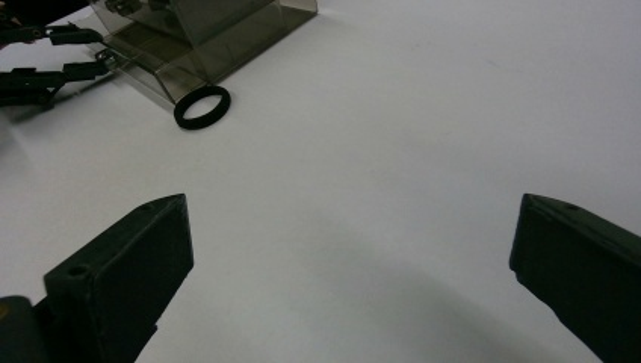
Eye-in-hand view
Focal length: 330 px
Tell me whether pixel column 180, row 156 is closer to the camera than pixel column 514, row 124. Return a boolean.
false
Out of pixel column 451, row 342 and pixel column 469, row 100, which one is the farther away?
pixel column 469, row 100
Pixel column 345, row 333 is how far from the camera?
roughly 13.1 cm
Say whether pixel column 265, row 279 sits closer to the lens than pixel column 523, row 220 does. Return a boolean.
false
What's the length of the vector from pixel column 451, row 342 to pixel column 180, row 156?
roughly 19.3 cm
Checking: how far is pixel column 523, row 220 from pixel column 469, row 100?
roughly 14.2 cm
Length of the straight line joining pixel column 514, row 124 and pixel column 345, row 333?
roughly 14.4 cm
